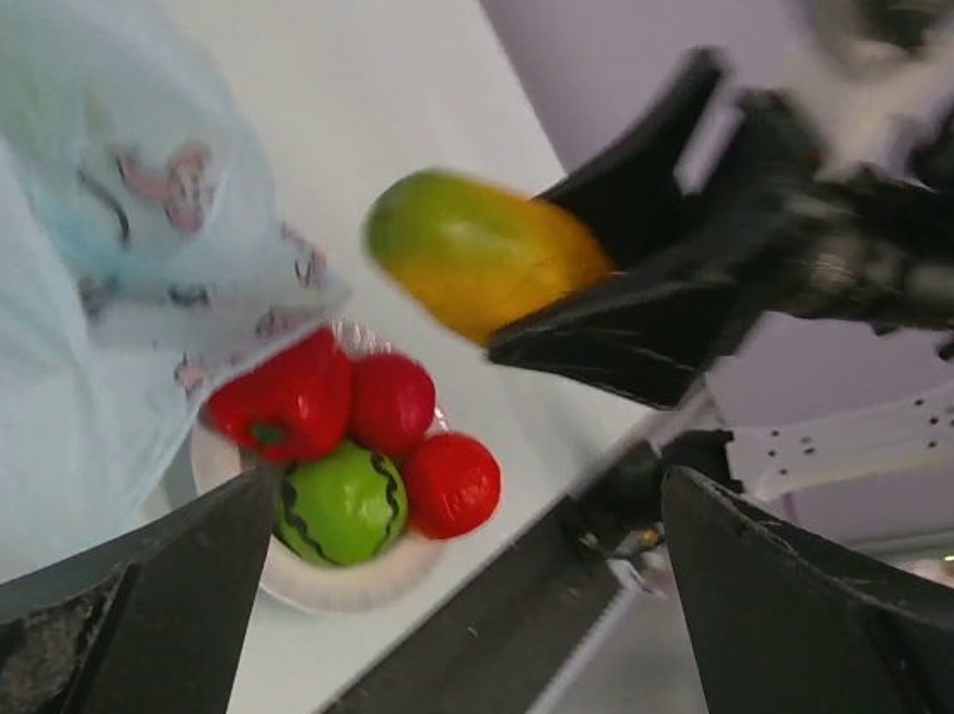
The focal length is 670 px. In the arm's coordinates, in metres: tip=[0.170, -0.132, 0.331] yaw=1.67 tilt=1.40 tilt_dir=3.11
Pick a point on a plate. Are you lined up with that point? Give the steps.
Plate: pixel (319, 589)
Going straight down, the gripper lands at: (136, 624)
Error right in the picture: about 0.097 m
Error up in the picture: about 0.027 m
Picture right, in the arm's axes = (cos(yaw), sin(yaw)) = (cos(1.67), sin(1.67)) = (-0.099, 0.995)
Picture up, in the arm's axes = (-sin(yaw), cos(yaw)) = (-0.995, -0.099)
Move = error right * picture right + error up * picture up = 0.097 * (-0.099, 0.995) + 0.027 * (-0.995, -0.099) = (-0.036, 0.094) m
Goal = tip + move = (0.170, -0.132) + (-0.036, 0.094) = (0.134, -0.038) m
Distance to move = sqrt((-0.036)^2 + 0.094^2) = 0.101 m
Lined up (within 0.02 m)? 0.101 >= 0.02, so no
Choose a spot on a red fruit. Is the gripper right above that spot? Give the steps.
Red fruit: pixel (453, 475)
Going straight down, the gripper lands at: (136, 624)
Error right in the picture: about 0.165 m
Error up in the picture: about 0.103 m
Picture right, in the arm's axes = (cos(yaw), sin(yaw)) = (cos(1.67), sin(1.67)) = (-0.099, 0.995)
Picture up, in the arm's axes = (-sin(yaw), cos(yaw)) = (-0.995, -0.099)
Move = error right * picture right + error up * picture up = 0.165 * (-0.099, 0.995) + 0.103 * (-0.995, -0.099) = (-0.119, 0.154) m
Goal = tip + move = (0.170, -0.132) + (-0.119, 0.154) = (0.051, 0.022) m
Distance to move = sqrt((-0.119)^2 + 0.154^2) = 0.195 m
Lined up (within 0.02 m)? 0.195 >= 0.02, so no
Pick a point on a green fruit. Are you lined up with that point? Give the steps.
Green fruit: pixel (341, 507)
Going straight down, the gripper lands at: (136, 624)
Error right in the picture: about 0.087 m
Error up in the picture: about 0.068 m
Picture right, in the arm's axes = (cos(yaw), sin(yaw)) = (cos(1.67), sin(1.67)) = (-0.099, 0.995)
Picture up, in the arm's axes = (-sin(yaw), cos(yaw)) = (-0.995, -0.099)
Move = error right * picture right + error up * picture up = 0.087 * (-0.099, 0.995) + 0.068 * (-0.995, -0.099) = (-0.076, 0.080) m
Goal = tip + move = (0.170, -0.132) + (-0.076, 0.080) = (0.094, -0.052) m
Distance to move = sqrt((-0.076)^2 + 0.080^2) = 0.110 m
Lined up (within 0.02 m)? 0.110 >= 0.02, so no
